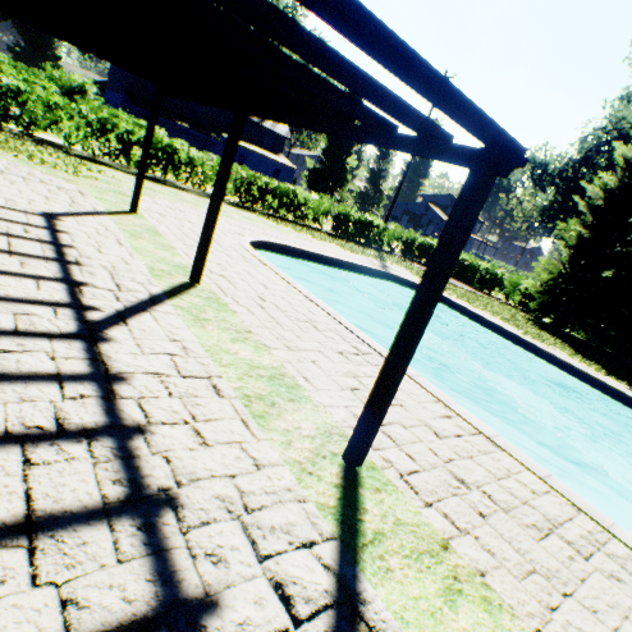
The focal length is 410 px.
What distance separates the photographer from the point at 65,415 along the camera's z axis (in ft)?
11.0

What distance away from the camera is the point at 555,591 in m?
3.18

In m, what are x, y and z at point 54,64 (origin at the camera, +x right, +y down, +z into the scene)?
(-48.17, -46.56, 83.39)

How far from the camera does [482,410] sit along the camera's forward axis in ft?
46.3

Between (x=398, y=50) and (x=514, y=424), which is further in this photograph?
(x=514, y=424)

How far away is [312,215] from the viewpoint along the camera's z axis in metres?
24.0

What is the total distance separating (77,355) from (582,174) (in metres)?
42.8

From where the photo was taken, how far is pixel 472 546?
133 inches

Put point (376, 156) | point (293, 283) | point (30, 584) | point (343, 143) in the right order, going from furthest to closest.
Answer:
point (376, 156) → point (343, 143) → point (293, 283) → point (30, 584)

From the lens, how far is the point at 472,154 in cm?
326

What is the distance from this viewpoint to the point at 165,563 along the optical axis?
2.44 metres

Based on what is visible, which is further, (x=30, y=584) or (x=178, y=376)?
(x=178, y=376)

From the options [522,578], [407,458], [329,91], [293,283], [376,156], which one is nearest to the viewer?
[522,578]

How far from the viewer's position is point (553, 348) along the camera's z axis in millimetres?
15425

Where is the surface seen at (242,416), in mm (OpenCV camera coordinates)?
(-715, 1007, 4112)

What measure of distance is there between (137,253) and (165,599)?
22.2 feet

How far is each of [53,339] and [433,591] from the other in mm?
4139

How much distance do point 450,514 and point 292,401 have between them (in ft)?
6.79

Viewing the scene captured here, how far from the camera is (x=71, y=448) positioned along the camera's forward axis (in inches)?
120

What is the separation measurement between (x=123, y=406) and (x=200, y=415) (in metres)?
0.64

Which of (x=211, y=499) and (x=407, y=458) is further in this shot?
(x=407, y=458)

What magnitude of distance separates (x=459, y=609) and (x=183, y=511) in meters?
2.07

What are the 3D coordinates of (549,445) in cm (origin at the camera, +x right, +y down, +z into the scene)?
(777, 432, 1276)
